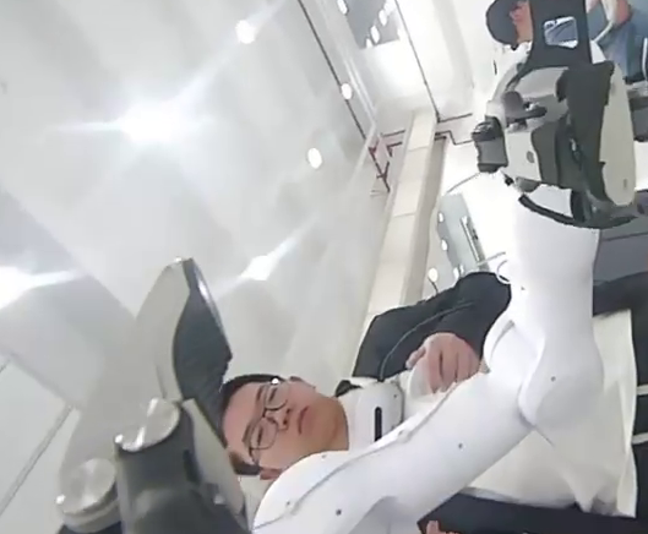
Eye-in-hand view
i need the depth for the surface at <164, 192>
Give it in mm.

It's roughly 4545 millimetres from the lens.

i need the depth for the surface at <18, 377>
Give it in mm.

It's roughly 4045 millimetres from the lens.

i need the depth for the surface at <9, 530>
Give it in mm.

It's roughly 4076 millimetres from the lens.

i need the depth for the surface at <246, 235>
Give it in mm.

It's roughly 5061 millimetres from the lens.

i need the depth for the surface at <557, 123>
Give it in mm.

It's roughly 188 millimetres from the lens.

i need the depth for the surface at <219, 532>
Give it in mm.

It's roughly 77 millimetres from the lens.

